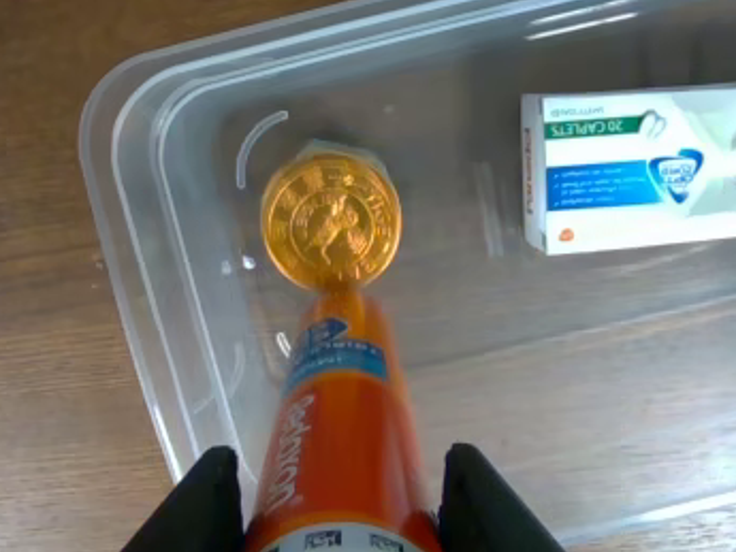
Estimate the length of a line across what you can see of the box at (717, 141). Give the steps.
Actual span: about 5.0 cm
Edge pixels: (714, 86), (724, 237)
Span in pixels = sqrt((724 - 714)^2 + (237 - 86)^2) = 151 px
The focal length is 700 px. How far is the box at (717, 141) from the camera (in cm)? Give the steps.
Distance from the camera = focal length * actual span / span in pixels = 700 * 5.0 / 151 = 23.2 cm
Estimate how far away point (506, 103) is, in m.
0.249
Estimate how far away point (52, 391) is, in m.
0.260
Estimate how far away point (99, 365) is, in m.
0.259
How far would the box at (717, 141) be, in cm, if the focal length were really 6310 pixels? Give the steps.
Distance from the camera = focal length * actual span / span in pixels = 6310 * 5.0 / 151 = 208.9 cm
